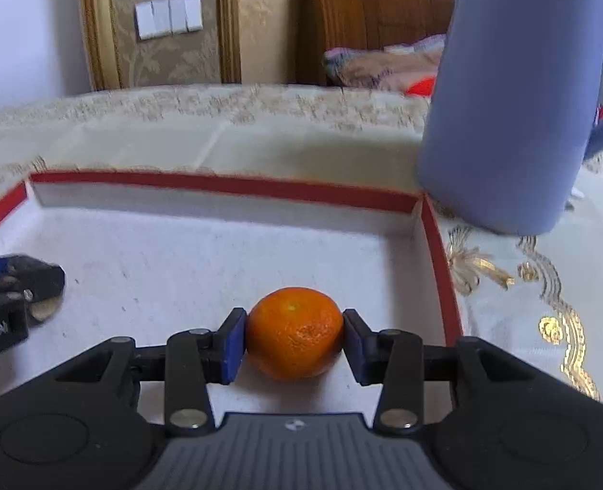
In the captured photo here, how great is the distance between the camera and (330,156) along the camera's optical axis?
0.331 metres

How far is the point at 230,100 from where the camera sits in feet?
1.465

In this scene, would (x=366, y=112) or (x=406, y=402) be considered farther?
(x=366, y=112)

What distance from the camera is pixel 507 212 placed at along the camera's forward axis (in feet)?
0.798

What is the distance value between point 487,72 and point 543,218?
12.6 centimetres

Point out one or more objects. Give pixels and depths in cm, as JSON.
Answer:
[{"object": "orange", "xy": [295, 340], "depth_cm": 12.2}]

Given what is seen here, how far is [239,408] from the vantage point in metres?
0.150

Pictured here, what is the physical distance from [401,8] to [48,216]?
52.86 inches

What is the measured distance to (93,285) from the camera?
0.200 m

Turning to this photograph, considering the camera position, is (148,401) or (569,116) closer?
(148,401)

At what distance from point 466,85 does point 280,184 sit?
0.158 metres

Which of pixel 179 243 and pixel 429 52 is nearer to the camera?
pixel 179 243

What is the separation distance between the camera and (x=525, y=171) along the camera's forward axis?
22.3cm

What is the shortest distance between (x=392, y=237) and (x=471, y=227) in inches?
2.95

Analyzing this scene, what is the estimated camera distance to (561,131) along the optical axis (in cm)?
20.0

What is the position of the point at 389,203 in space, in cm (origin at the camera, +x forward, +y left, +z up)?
(22.5, -5.7, 2.6)

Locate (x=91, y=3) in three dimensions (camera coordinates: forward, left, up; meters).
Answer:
(0.582, 0.487, 0.556)

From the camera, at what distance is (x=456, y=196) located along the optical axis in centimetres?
26.2
